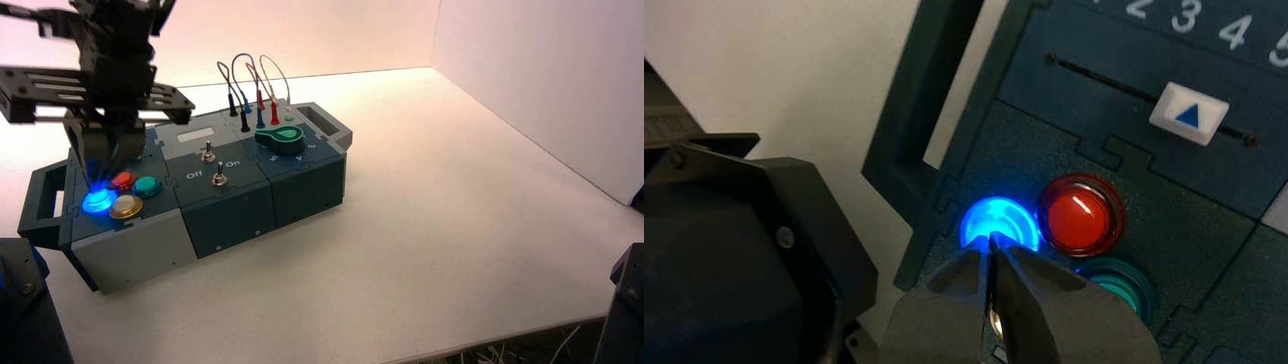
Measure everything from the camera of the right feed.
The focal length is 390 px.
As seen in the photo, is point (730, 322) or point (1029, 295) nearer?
point (1029, 295)

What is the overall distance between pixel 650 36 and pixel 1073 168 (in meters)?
0.431

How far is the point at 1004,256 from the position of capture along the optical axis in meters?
0.114

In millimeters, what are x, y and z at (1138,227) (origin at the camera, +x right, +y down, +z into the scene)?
(62, 17, 139)

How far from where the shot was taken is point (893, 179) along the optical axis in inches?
7.00

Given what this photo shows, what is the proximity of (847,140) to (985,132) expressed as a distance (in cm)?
16.4

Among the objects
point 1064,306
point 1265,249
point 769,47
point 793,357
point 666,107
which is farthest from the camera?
point 666,107

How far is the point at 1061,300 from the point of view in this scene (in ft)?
0.276

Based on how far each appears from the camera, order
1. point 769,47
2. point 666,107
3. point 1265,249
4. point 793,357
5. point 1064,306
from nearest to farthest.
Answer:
point 1064,306 → point 1265,249 → point 793,357 → point 769,47 → point 666,107

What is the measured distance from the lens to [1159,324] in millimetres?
141

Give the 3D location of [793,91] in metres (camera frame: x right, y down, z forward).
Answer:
(-0.136, -0.072, 0.307)

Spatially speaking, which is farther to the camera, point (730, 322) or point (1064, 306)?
point (730, 322)

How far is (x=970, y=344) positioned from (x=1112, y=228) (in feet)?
0.286

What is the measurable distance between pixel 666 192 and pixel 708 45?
0.246 meters

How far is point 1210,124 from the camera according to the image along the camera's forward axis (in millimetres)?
114

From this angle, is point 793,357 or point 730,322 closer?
point 730,322

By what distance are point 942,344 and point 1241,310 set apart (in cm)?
11.4

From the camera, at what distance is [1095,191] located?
0.139m

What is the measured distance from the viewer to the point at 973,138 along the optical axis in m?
0.160

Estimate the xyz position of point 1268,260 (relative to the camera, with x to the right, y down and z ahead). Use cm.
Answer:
(9.7, 2.5, 12.5)

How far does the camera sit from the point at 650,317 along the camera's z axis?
125mm

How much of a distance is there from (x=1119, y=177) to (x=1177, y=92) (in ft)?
0.115

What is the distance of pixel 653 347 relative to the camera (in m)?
0.123
